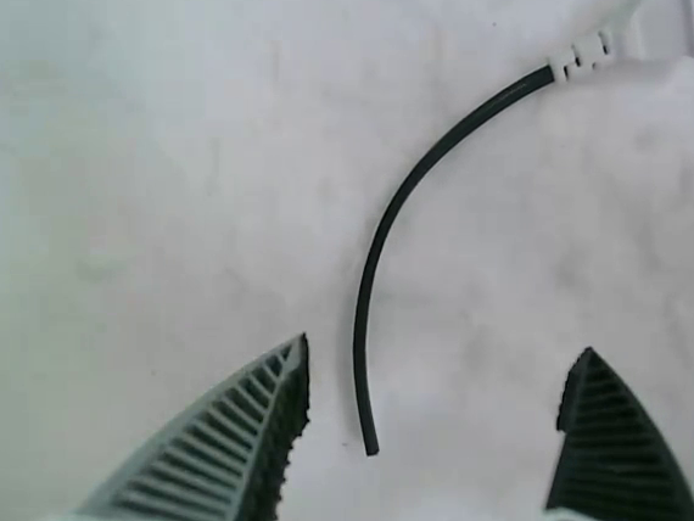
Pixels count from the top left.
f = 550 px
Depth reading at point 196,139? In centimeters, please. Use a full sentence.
Point 196,139 lies at roughly 16.4 centimetres from the camera.
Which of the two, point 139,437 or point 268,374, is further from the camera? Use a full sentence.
Comparing point 268,374 and point 139,437, the more distant object is point 139,437.
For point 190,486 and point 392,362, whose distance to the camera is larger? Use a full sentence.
Comparing how far point 190,486 and point 392,362 are from the camera, the farther is point 392,362.
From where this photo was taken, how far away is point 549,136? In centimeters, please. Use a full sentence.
Relative to the camera, point 549,136 sits at a depth of 15.3 centimetres.
